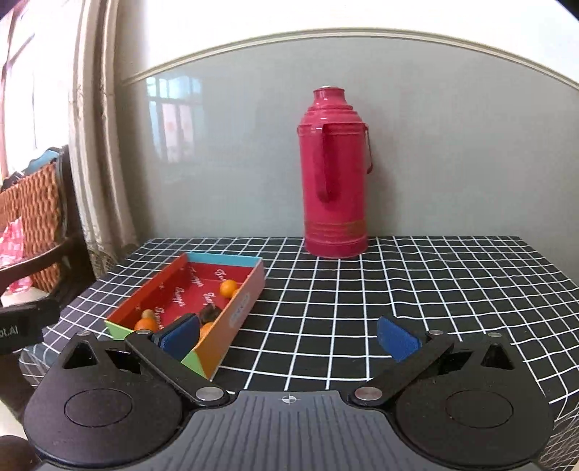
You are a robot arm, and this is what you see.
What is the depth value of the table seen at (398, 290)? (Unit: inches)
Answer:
17
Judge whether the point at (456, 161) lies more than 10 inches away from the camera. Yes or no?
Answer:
Yes
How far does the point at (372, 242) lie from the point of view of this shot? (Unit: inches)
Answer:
25
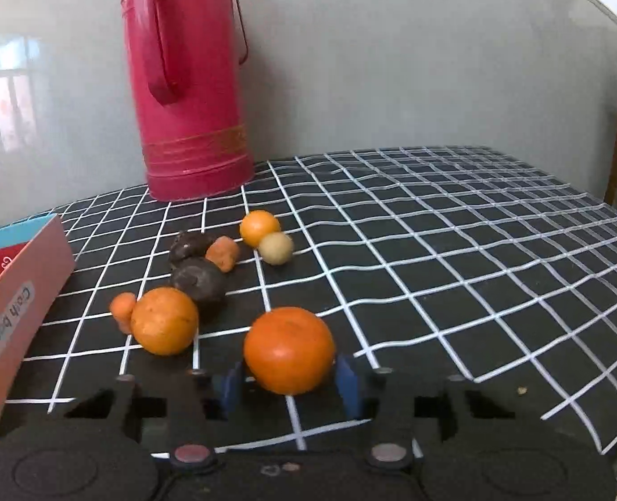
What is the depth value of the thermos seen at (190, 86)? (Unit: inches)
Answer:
13
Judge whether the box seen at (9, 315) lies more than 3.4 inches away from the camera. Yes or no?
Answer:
Yes
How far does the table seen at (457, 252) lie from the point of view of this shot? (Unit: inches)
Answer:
10
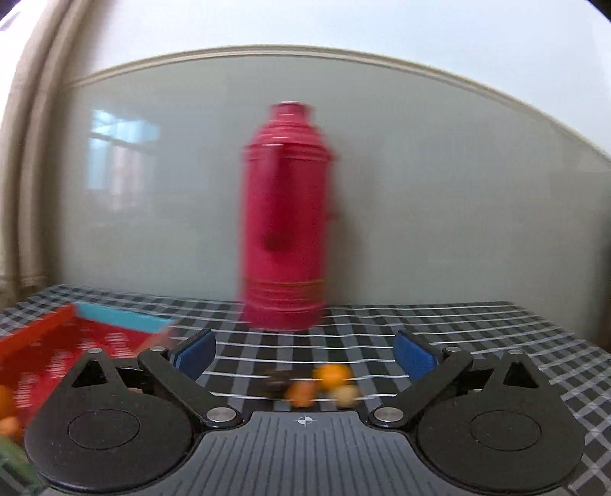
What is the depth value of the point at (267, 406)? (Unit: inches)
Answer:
10
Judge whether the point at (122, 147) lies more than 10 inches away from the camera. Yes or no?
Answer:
Yes
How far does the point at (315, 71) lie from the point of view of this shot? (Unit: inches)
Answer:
20
